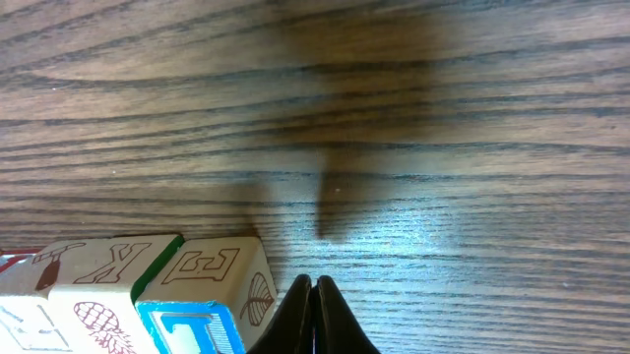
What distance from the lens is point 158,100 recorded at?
0.10 meters

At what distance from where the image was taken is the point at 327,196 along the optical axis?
0.10m

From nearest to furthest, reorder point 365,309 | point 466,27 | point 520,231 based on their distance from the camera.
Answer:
point 466,27 → point 520,231 → point 365,309

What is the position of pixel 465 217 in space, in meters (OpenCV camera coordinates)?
(0.047, 0.013, 0.097)

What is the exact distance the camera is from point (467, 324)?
0.376 feet

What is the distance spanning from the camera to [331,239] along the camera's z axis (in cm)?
10.8

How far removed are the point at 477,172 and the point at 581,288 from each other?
0.06m

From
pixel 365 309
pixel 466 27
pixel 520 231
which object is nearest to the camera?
pixel 466 27

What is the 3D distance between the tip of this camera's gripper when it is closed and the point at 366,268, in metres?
0.03

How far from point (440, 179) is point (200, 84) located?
7.5cm

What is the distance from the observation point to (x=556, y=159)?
8.5cm

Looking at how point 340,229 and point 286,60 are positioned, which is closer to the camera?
point 286,60

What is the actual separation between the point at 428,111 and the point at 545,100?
0.03 metres

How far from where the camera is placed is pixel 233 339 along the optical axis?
0.298 feet

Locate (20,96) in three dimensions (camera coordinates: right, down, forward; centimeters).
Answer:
(-9.5, -2.6, 10.3)

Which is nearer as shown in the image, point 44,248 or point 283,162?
point 283,162

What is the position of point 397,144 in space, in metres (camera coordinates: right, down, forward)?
(0.024, -0.009, 0.090)

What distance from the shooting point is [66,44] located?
93 millimetres

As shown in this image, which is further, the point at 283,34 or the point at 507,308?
the point at 507,308

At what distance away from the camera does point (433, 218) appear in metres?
0.10

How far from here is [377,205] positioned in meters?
0.10

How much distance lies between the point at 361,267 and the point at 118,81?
0.322 ft

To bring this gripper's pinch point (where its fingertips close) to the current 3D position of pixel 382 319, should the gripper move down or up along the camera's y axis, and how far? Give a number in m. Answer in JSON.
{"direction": "down", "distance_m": 0.019}

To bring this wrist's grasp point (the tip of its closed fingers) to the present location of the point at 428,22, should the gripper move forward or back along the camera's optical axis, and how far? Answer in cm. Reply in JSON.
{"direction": "back", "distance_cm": 1.9}

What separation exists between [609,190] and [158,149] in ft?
0.43

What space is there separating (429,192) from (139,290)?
91 mm

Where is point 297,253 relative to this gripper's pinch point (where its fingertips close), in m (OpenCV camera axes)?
(-0.005, -0.007, 0.018)
